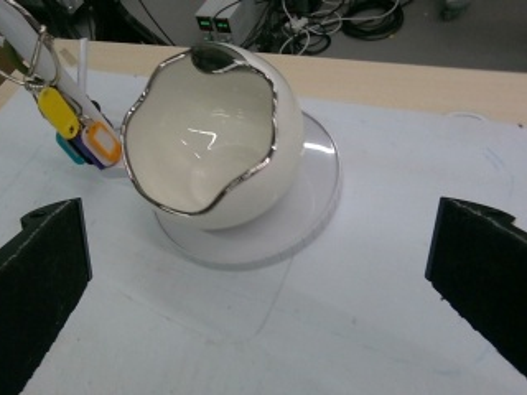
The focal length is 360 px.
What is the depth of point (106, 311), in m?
0.293
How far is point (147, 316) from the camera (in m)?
0.280
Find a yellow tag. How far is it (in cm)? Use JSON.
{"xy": [55, 109], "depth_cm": 28.8}
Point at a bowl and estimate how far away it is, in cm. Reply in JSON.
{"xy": [213, 134], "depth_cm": 30.7}
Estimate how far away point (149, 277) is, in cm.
29.8
